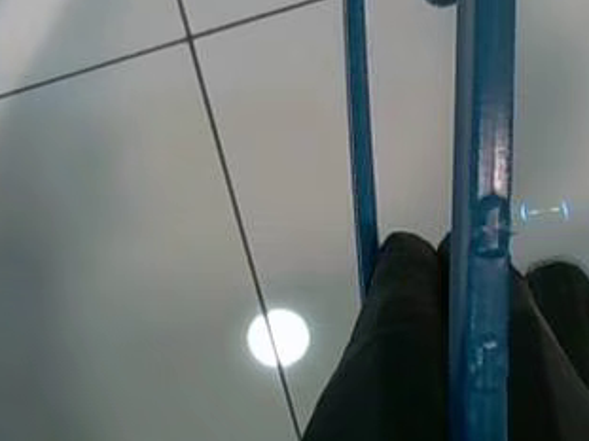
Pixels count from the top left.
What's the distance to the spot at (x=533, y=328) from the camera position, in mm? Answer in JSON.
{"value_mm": 74}
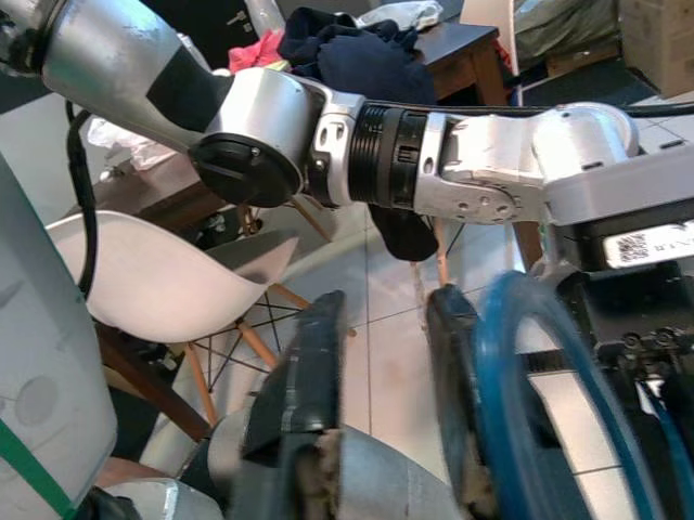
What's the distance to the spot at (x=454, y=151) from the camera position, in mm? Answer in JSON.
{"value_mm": 246}
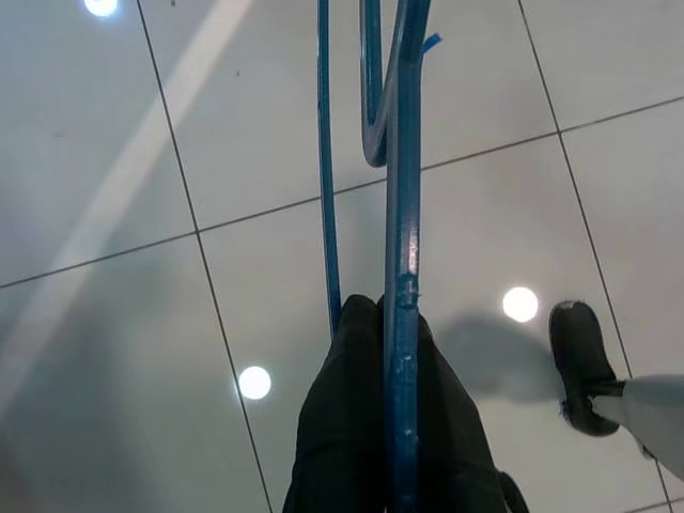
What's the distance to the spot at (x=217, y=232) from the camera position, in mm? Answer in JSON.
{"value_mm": 696}
